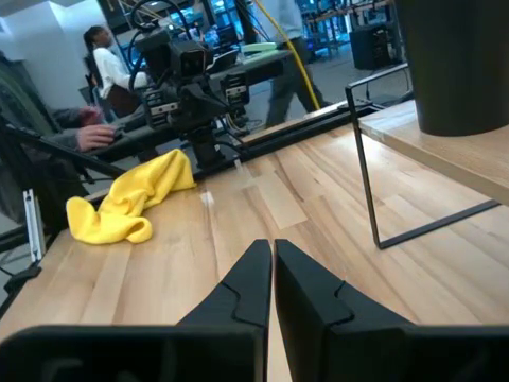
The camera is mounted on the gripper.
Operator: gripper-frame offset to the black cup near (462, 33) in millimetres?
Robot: 118 to the right; 74 up; 124 forward
